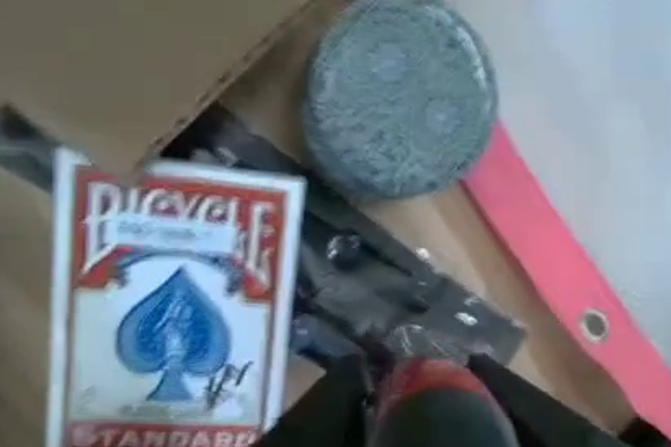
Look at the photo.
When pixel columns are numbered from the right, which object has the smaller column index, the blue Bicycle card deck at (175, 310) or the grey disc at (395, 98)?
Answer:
The grey disc
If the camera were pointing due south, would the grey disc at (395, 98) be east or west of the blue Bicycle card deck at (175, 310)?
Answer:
West
